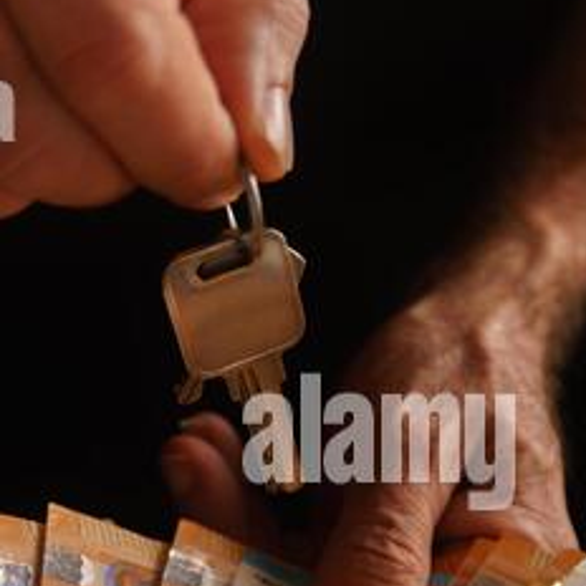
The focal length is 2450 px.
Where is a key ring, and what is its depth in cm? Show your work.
Location: (253, 213)
Opposite edges: (246, 165), (253, 258)
Span in pixels = √((253 − 246)² + (258 − 165)²) = 93 px
Real span ≈ 1.8 cm
Depth = focal length × real span / span in pixels = 2450 × 1.8 / 93 = 47.4 cm
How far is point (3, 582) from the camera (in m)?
0.555
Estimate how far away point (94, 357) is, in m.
0.684
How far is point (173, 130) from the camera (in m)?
0.466
